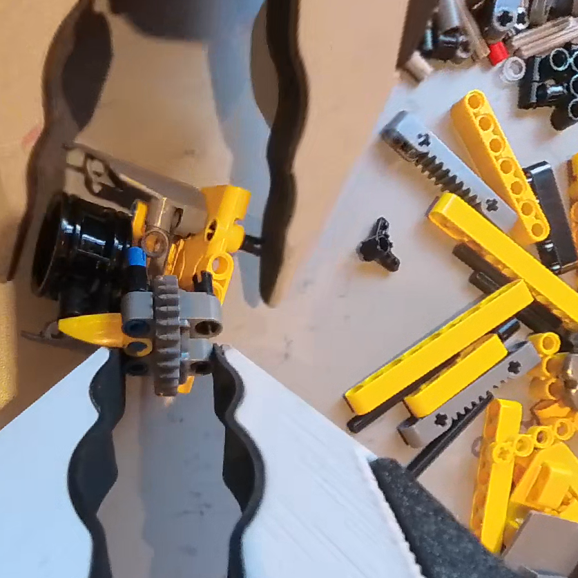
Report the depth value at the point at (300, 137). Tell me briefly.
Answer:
The point at (300, 137) is at a depth of 0.142 m.
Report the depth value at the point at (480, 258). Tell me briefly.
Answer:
The point at (480, 258) is at a depth of 0.218 m.
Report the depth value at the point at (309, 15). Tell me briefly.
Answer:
The point at (309, 15) is at a depth of 0.132 m.
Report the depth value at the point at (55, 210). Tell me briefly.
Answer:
The point at (55, 210) is at a depth of 0.146 m.
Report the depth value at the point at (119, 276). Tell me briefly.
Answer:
The point at (119, 276) is at a depth of 0.144 m.
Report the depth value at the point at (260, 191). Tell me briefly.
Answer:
The point at (260, 191) is at a depth of 0.199 m.
